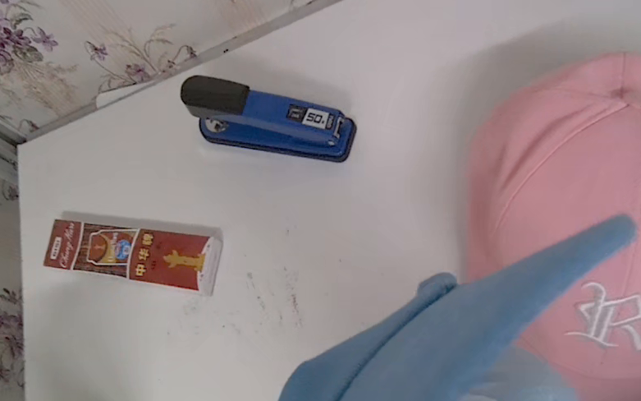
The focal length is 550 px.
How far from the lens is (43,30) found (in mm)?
564

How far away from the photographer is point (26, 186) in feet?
1.99

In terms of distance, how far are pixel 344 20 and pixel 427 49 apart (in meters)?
0.09

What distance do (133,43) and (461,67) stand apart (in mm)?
331

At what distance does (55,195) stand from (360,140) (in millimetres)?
335

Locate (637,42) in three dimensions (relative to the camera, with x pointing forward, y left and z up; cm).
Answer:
(45.0, -23.4, 10.5)

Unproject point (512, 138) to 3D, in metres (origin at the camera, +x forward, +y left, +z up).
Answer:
(0.351, -0.115, 0.032)

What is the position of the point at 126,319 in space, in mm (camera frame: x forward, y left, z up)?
(506, 185, -107)

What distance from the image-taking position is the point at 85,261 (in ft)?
1.73

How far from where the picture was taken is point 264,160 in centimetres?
51.9

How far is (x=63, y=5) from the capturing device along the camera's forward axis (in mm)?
547

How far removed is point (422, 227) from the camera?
45.0 centimetres

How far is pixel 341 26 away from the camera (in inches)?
21.39

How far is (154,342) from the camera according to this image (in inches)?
19.23

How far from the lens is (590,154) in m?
0.32
